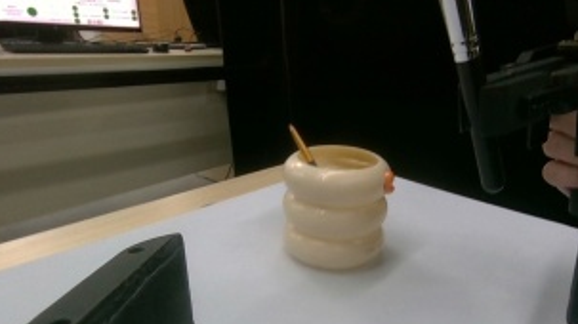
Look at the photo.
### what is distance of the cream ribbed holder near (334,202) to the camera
Depth: 36.0 cm.

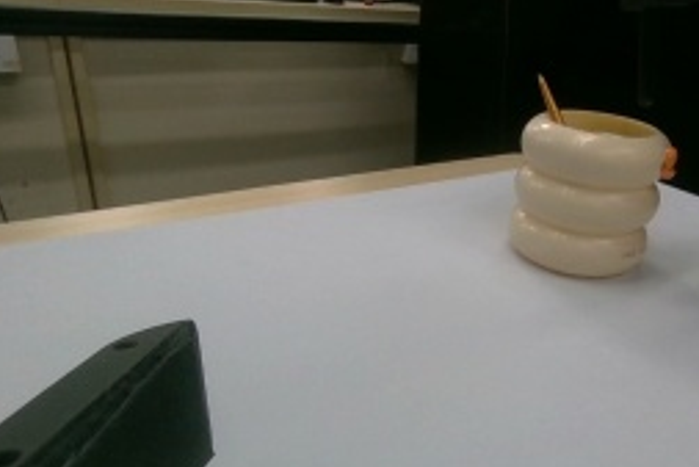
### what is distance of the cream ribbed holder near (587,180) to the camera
Depth: 38.7 cm.

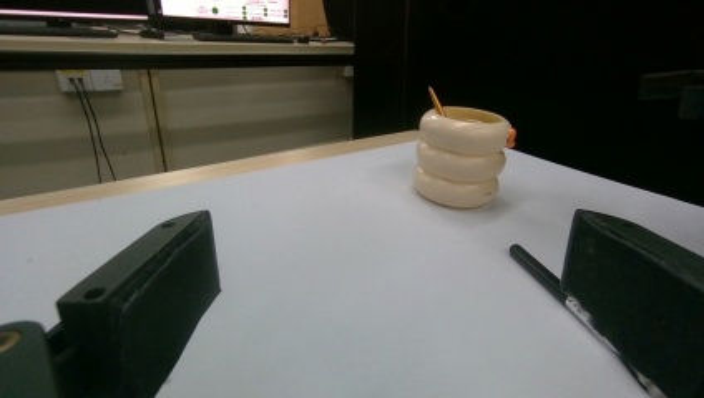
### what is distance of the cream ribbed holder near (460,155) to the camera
Depth: 38.4 cm.

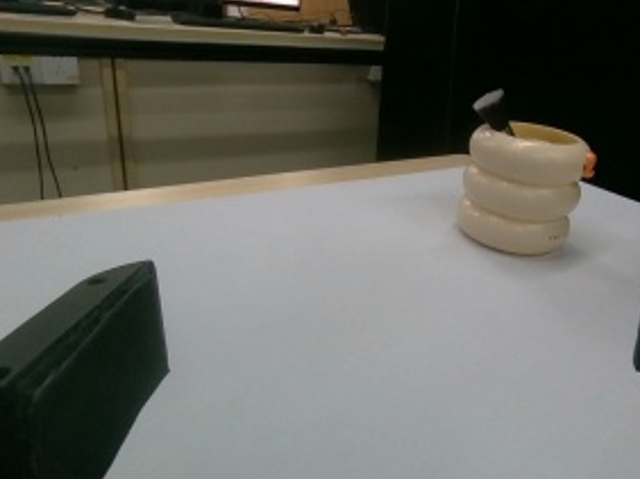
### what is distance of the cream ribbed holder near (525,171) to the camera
Depth: 39.7 cm.

